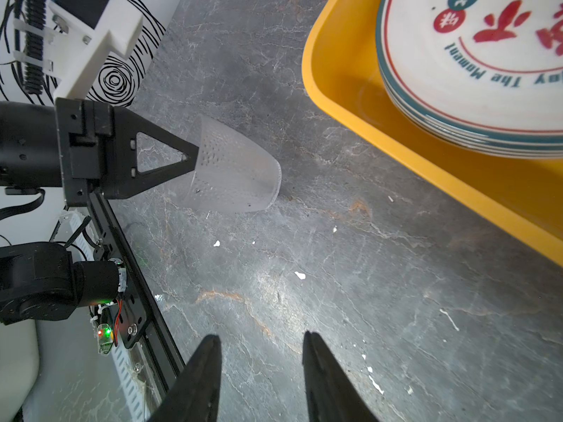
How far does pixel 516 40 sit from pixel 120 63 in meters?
0.60

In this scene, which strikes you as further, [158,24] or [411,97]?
[158,24]

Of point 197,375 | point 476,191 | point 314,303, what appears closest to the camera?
point 197,375

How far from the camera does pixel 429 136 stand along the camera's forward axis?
200 mm

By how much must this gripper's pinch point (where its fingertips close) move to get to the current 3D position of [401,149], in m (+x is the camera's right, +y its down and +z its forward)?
(0.078, -0.083, 0.049)

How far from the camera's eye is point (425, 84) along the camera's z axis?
0.18m

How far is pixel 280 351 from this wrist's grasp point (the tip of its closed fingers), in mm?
163

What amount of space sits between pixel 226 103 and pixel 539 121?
0.30 metres

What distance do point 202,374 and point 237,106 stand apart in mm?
302

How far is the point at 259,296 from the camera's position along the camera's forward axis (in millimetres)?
256

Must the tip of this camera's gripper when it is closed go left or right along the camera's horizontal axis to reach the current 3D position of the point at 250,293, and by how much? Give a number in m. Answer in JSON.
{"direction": "left", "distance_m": 0.027}

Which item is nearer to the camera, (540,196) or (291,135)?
(540,196)

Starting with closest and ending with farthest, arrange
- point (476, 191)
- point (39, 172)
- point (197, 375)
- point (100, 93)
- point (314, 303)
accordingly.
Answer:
1. point (197, 375)
2. point (476, 191)
3. point (39, 172)
4. point (314, 303)
5. point (100, 93)

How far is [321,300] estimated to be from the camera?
0.23 metres

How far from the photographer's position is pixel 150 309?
32.9 cm

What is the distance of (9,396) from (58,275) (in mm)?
441

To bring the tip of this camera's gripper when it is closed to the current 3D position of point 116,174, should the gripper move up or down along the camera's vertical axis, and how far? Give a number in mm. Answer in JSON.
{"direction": "up", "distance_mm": 76}

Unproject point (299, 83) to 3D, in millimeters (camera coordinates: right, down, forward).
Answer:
(19, -136, 270)

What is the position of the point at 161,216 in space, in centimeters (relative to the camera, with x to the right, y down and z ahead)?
(-18.9, 0.8, 35.3)

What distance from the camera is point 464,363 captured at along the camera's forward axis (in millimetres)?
175

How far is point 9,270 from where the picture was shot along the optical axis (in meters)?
0.24

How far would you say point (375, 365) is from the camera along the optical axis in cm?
19.8

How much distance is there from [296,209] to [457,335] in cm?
15.4

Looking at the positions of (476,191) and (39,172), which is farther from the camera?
(39,172)

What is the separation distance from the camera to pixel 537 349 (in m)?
0.16

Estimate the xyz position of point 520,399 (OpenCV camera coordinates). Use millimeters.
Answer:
(146, 109, 162)
